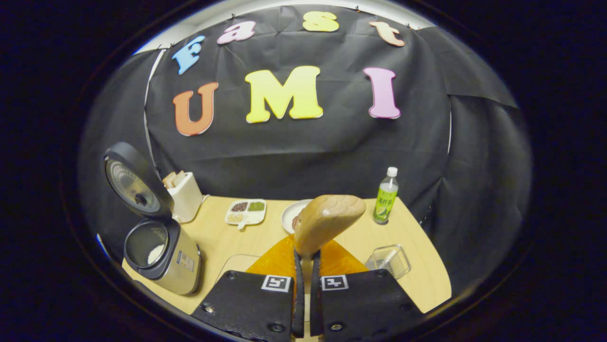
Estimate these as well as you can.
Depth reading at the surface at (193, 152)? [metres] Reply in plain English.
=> About 0.652 metres from the camera.
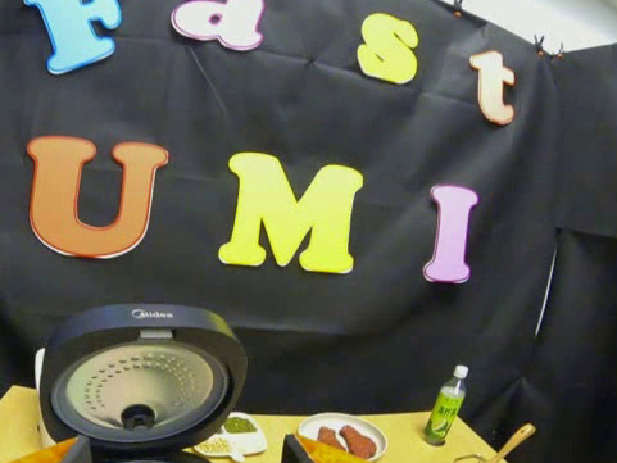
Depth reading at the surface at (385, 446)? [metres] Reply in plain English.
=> About 0.691 metres from the camera.
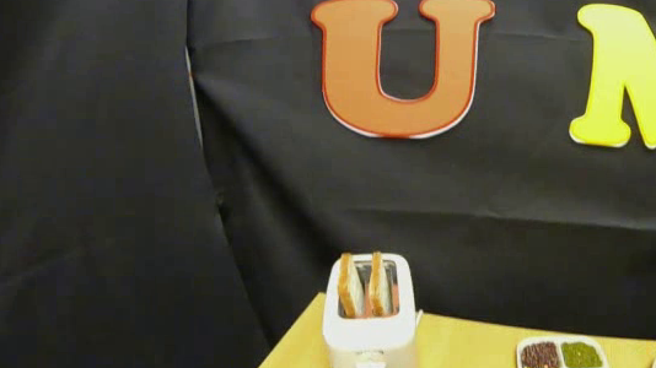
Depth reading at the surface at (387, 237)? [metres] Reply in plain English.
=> About 0.723 metres from the camera.
